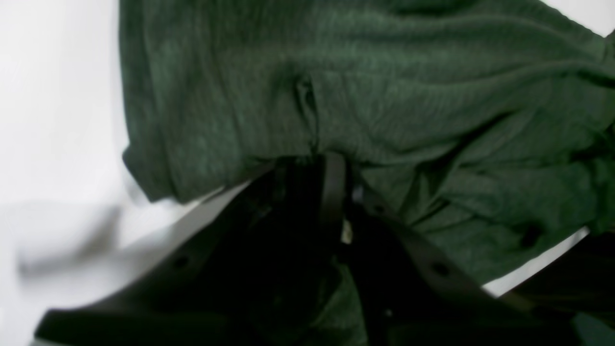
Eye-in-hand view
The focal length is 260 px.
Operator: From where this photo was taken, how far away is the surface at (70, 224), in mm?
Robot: The depth is 89mm.
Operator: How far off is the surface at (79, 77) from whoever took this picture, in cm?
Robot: It's about 8.3cm away.
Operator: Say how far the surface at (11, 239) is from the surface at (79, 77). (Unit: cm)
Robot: Straight line: 5.7cm.
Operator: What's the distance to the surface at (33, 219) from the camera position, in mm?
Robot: Roughly 84mm.
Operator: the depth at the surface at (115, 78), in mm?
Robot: The surface at (115, 78) sits about 86mm away.
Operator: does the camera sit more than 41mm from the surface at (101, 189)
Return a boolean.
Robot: True
